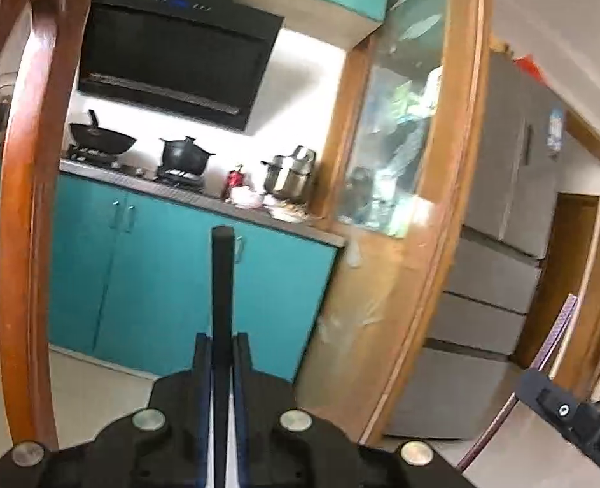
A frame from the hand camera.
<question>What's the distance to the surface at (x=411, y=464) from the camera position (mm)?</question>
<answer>67 mm.</answer>
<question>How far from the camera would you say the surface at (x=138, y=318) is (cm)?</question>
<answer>140.9 cm.</answer>
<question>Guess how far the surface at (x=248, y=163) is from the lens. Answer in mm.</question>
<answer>1919 mm.</answer>
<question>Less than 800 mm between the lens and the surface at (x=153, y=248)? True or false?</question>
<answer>False.</answer>
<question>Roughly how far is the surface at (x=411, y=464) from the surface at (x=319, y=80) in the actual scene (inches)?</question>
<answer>84.0 in.</answer>
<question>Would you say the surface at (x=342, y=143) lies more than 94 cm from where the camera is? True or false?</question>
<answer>True.</answer>
